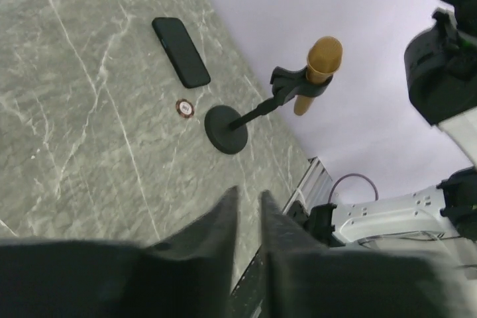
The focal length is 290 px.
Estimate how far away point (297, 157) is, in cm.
79.5
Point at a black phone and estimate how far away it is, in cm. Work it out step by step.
Pixel: (181, 52)
Endpoints: (163, 17), (199, 86)
Span in the image = sqrt((199 - 163)**2 + (86 - 17)**2) = 78 px
True span ~ 15.4 cm
Depth = focal length * true span / span in the image = 290 * 15.4 / 78 = 57.3 cm
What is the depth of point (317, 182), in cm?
83.3
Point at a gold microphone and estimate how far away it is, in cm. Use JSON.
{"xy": [322, 63], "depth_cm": 39.4}
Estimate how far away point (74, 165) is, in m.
0.392
